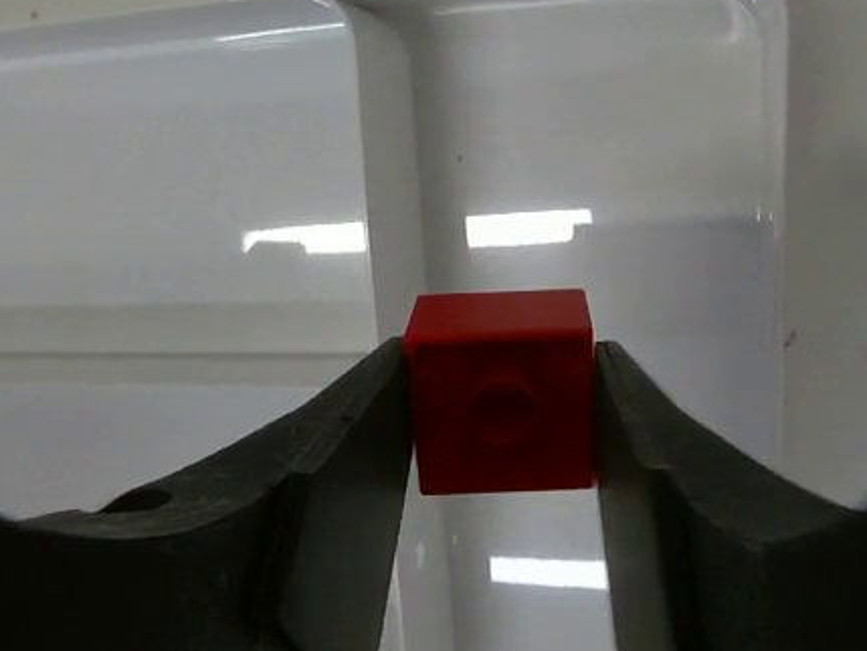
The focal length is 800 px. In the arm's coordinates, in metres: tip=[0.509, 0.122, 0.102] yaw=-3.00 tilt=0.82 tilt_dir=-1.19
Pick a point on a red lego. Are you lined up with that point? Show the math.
Red lego: at (500, 362)
Where the gripper would land, going straight down: (502, 356)
Error right in the image ≈ 0.004 m
Error up in the image ≈ 0.002 m
Image right, in the arm's axes = (cos(yaw), sin(yaw)) = (cos(-3.00), sin(-3.00)) = (-0.990, -0.141)
Image up, in the arm's axes = (-sin(yaw), cos(yaw)) = (0.141, -0.990)
Move = error right · image right + error up · image up = 0.004 · (-0.990, -0.141) + 0.002 · (0.141, -0.990) = (-0.004, -0.003) m
New position = tip + move = (0.509, 0.122) + (-0.004, -0.003) = (0.505, 0.119) m
Distance to move = √((-0.004)² + (-0.003)²) = 0.005 m
Lined up (within 0.02 m)? 0.005 < 0.02, so yes
